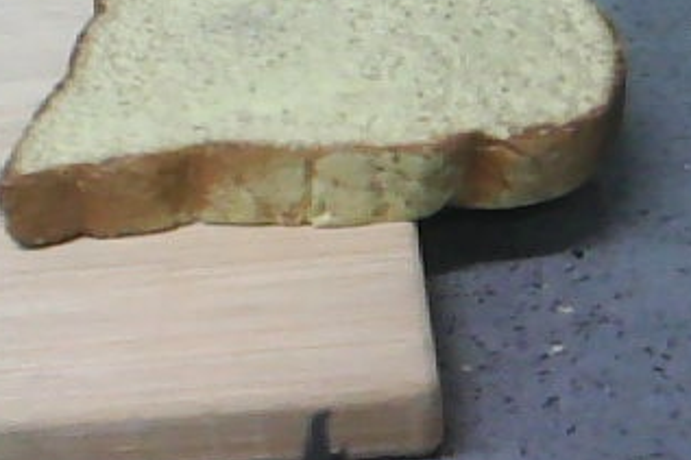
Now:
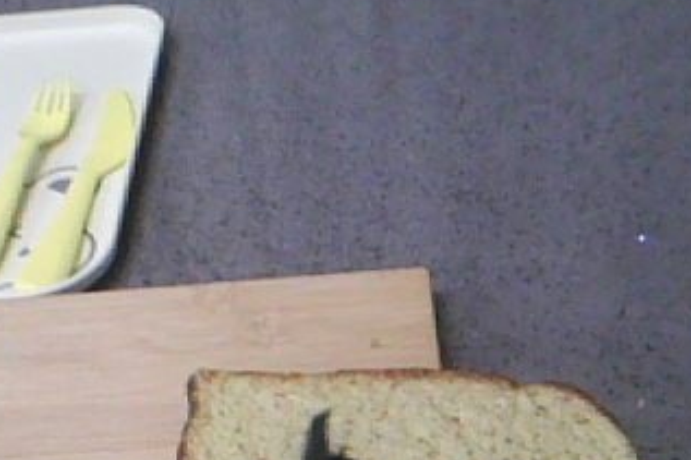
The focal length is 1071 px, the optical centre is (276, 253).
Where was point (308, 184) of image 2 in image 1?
out of view
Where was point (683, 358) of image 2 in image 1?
[654, 10]
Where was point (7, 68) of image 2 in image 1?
out of view
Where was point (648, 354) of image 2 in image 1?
[616, 9]
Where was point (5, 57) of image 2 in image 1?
out of view
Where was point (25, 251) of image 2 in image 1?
out of view
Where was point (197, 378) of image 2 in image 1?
out of view
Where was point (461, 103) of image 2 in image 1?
out of view
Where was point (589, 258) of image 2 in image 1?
out of view
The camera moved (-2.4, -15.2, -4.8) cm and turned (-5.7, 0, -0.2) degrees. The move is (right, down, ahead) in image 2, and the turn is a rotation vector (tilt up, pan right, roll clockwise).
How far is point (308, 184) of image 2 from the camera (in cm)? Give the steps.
In image 1: out of view, so can't triangulate
Depth by eye ~ 50.2 cm
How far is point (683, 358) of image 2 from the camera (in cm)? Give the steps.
In image 1: (654, 10)
Lens distortion: small
With the camera's turn undone = (654, 10) rotated by (5.7, 0, 0.2) degrees = (666, -104)
Parallax in y = -104 - 358 = -462 px
Pixels from centre = -104 - 253 = -357 px
Depth = (focal length * move down - pixels from centre * move ahead) / parallax = (1071 * (-15.2) - (-357) * (-4.8)) / (-462) = (-16279.2 - 1713.6) / (-462) = -17992.8 / (-462) = 38.9 cm
